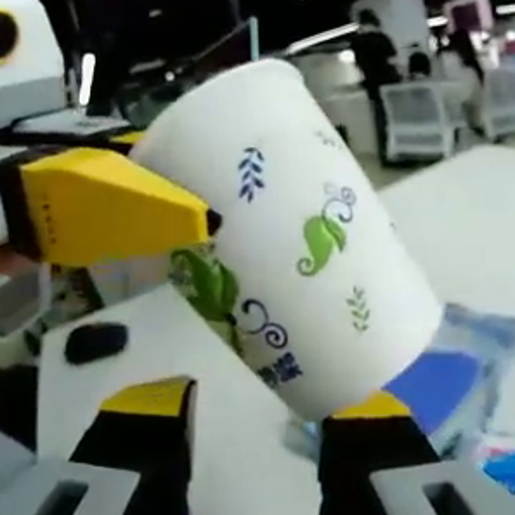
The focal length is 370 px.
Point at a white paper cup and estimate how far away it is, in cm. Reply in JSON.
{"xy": [307, 283], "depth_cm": 8.0}
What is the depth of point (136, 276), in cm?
184.8
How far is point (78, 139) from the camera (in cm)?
11.9
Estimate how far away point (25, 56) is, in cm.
13.0
